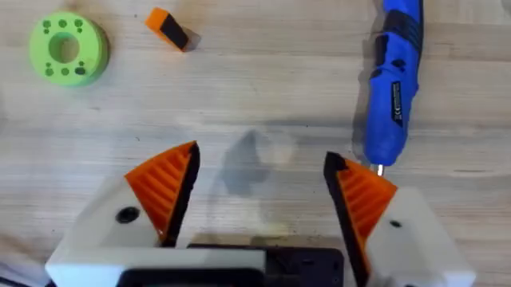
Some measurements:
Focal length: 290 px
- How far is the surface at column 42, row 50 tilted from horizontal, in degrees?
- 1°
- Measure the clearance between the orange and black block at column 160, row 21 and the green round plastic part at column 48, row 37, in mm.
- 82 mm
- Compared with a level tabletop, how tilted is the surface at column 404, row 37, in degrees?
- 9°
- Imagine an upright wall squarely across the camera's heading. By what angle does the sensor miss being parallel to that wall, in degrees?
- 87°
